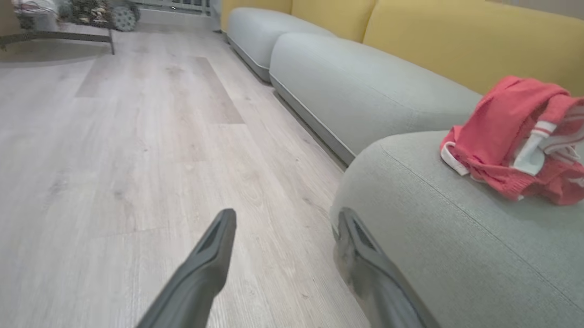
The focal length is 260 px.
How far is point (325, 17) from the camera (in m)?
2.081
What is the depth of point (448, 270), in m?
0.384
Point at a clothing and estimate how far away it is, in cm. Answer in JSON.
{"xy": [521, 139], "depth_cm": 35.7}
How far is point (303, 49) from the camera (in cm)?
131.0
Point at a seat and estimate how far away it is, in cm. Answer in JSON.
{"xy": [462, 256], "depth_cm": 36.8}
